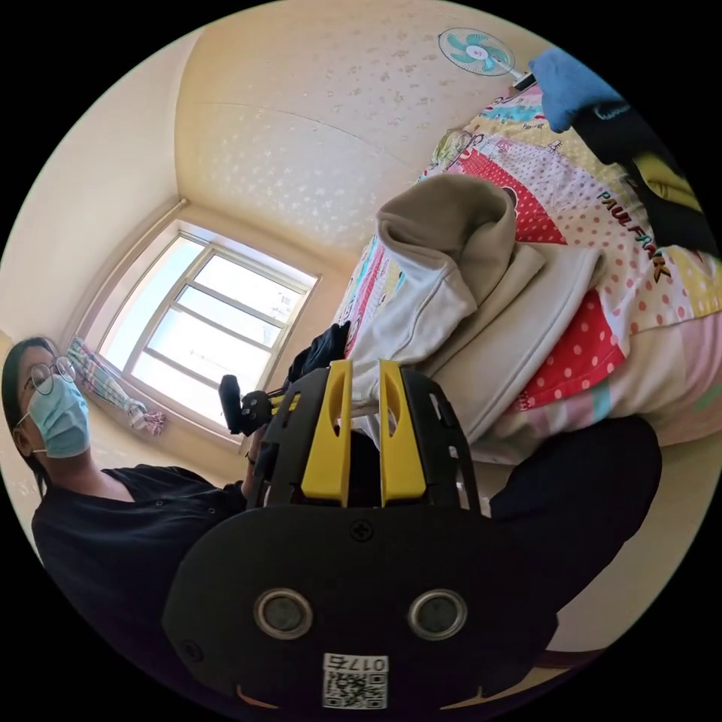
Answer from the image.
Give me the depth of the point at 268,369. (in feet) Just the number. 5.3
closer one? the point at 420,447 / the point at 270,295 point at 420,447
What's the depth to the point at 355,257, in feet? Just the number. 6.0
